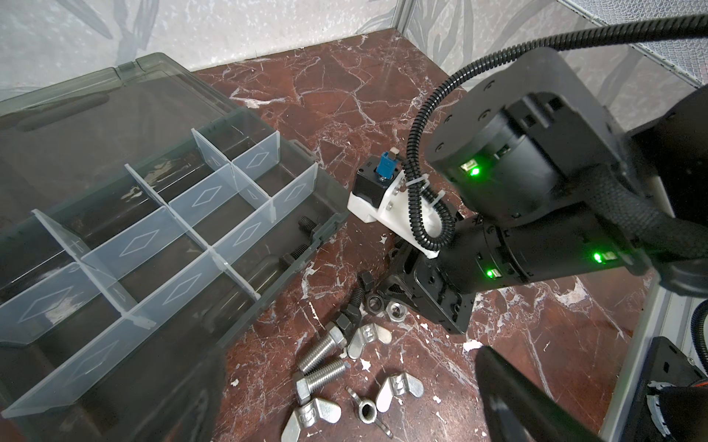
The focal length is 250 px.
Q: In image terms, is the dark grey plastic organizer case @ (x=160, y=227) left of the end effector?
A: yes
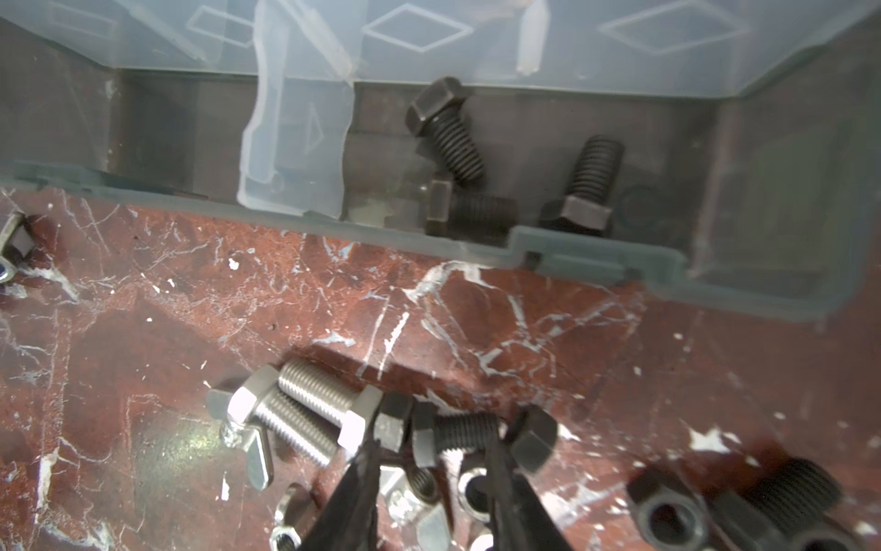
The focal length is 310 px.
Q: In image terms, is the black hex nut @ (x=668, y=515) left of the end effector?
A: no
